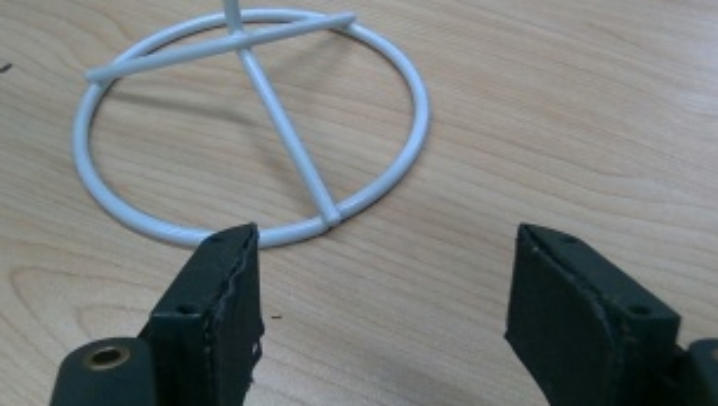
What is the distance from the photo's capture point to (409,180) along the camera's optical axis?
18.2cm

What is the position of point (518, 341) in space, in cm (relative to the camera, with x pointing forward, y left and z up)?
(10.2, -3.2, -2.8)

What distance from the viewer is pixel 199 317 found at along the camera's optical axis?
6.6cm

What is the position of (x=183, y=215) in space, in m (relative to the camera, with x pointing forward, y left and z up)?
(0.169, 0.059, -0.004)

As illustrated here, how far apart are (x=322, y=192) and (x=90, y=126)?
0.101 metres

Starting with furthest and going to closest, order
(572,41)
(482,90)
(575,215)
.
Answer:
(572,41), (482,90), (575,215)

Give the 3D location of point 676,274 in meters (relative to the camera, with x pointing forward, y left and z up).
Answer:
(0.159, -0.097, -0.022)

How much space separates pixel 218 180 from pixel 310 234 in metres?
0.042

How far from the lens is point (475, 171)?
0.185 m

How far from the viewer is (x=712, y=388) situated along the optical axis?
0.197 feet

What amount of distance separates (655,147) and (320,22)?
0.465ft

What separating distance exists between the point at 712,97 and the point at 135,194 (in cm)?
22.8

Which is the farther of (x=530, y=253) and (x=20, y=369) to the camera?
(x=20, y=369)

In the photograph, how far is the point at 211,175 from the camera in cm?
18.1

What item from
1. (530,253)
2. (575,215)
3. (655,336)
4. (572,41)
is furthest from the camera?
(572,41)

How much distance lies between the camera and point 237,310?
0.081m

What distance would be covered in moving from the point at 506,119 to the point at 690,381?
5.90 inches

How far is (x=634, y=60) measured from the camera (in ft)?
0.757

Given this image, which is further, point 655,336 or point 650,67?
point 650,67

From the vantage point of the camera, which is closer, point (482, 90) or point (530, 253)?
point (530, 253)

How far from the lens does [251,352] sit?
0.091 metres

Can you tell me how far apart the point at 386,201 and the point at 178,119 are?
0.294ft

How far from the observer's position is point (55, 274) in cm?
15.3
